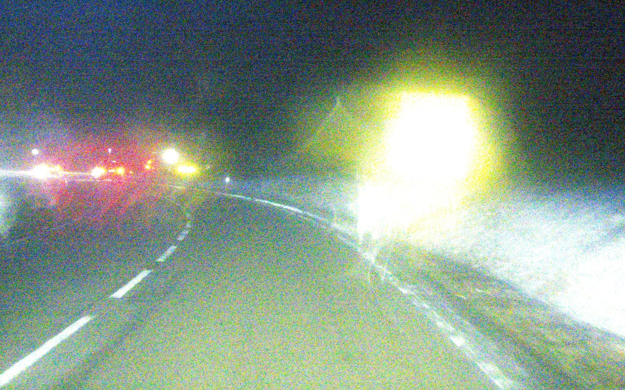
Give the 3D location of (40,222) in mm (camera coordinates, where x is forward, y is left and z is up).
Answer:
(30374, 7008, -704)

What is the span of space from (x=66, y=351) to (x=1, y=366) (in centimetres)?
103

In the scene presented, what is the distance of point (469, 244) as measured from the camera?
22.3 metres

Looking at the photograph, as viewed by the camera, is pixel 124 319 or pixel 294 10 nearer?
pixel 124 319

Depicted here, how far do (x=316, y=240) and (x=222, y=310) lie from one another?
14.1 m

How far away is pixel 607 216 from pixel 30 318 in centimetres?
903

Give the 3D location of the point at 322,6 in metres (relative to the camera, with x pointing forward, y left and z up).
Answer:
(26.98, -0.22, 4.30)

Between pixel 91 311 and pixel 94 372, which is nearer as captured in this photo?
pixel 94 372

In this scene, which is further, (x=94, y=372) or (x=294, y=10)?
(x=294, y=10)

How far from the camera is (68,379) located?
8.78m

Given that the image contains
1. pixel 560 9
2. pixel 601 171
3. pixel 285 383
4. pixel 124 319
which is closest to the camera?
pixel 285 383

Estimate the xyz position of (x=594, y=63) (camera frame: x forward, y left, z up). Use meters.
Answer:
(25.85, -6.17, 2.87)

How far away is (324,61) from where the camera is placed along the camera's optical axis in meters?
26.9

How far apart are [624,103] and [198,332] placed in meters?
16.7

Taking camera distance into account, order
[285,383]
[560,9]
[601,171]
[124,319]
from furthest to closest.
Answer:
1. [560,9]
2. [601,171]
3. [124,319]
4. [285,383]

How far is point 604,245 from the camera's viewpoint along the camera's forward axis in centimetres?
1570

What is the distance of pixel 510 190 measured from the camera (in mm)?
26806

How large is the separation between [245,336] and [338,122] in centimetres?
1646

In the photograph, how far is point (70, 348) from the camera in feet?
33.8

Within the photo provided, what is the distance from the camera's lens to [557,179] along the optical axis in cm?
2664

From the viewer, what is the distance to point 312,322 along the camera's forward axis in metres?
12.1

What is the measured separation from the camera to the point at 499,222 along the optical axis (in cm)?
2350

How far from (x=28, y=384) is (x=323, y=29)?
1928cm
